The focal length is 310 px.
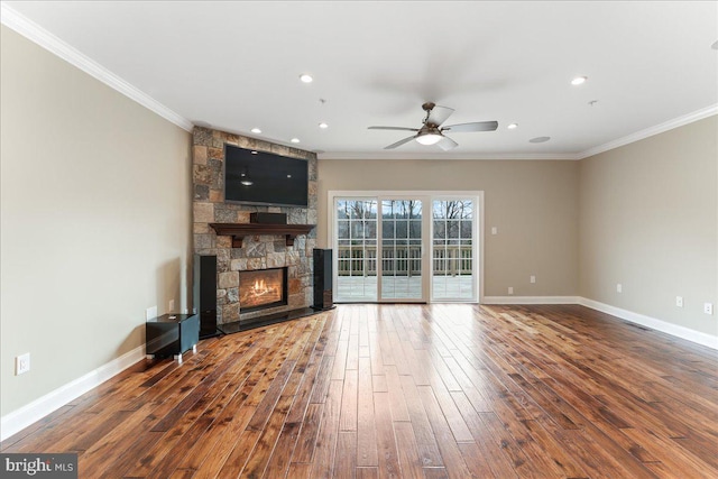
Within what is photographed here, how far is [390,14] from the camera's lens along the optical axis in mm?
2027

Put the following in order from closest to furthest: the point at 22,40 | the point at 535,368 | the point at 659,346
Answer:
1. the point at 22,40
2. the point at 535,368
3. the point at 659,346

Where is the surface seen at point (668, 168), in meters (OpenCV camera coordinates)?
(4.10, -0.94, 4.13)

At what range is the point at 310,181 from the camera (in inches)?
213

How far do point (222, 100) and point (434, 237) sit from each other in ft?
13.5

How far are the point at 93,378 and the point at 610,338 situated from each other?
5.50 metres

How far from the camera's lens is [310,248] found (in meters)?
5.44

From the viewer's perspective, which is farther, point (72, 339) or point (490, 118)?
point (490, 118)

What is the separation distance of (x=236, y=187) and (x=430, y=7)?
3388mm

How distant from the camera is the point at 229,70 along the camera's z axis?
2752mm

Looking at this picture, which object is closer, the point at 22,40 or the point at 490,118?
the point at 22,40

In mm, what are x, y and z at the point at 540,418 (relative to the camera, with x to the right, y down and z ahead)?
(1256, 1245, 2156)

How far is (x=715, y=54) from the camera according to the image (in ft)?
8.16

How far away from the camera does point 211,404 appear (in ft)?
7.72

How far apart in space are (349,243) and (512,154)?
3.40 m

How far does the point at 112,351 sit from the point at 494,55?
420 centimetres

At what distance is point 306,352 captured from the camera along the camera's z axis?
3408 mm

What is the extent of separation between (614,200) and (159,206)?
6541mm

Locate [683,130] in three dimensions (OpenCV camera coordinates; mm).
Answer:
(4088, -1370, 3914)

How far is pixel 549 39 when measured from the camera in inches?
90.4

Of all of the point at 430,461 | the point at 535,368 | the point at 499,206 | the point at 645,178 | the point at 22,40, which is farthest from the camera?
the point at 499,206

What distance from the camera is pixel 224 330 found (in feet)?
13.4

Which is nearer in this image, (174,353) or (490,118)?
(174,353)
